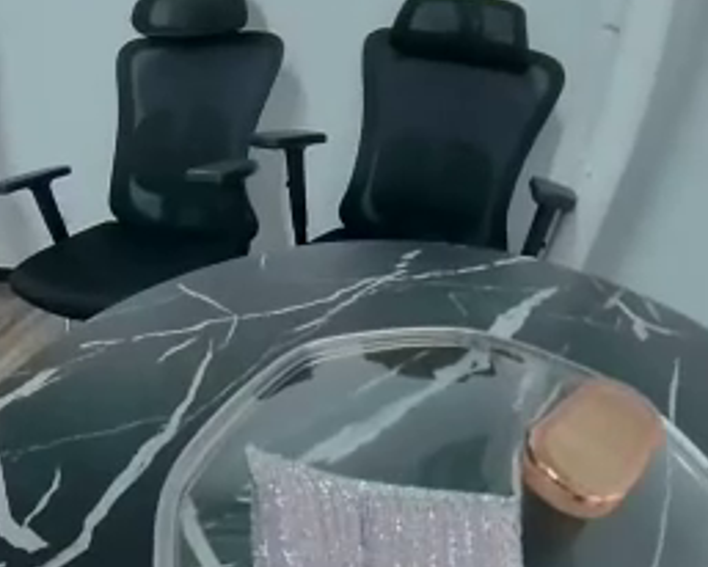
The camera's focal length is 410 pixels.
**Question:** Need depth of the knob at column 593, row 444 from the camera.
[A] 11.4 cm
[B] 44.1 cm
[C] 17.9 cm
[D] 28.1 cm
**Answer:** A

**Question:** Tell me the distance from the viewpoint to pixel column 538, row 345.
[A] 31.3 cm
[B] 16.8 cm
[C] 58.3 cm
**Answer:** A

**Question:** Between pixel column 254, row 304 and pixel column 486, row 61, how much farther out is the latter?
[A] 76.5 cm
[B] 243.8 cm
[C] 112.6 cm
[D] 165.7 cm
**Answer:** A

**Question:** I want to know how far pixel column 604, row 527 is from the camera.
[A] 8.9 cm
[B] 16.1 cm
[C] 4.9 cm
[D] 2.7 cm
**Answer:** B

**Question:** How much distance separates the camera from pixel column 23, row 350?
[A] 128.5 cm
[B] 89.0 cm
**Answer:** A

**Question:** how far away is pixel column 428, row 312 from the camera in this shot
[A] 66.7 cm
[B] 33.4 cm
[C] 133.0 cm
[D] 265.4 cm
**Answer:** B

**Question:** Along the viewing direction, how far away is pixel column 541, row 196?
[A] 41.9 cm
[B] 72.8 cm
[C] 24.1 cm
**Answer:** B

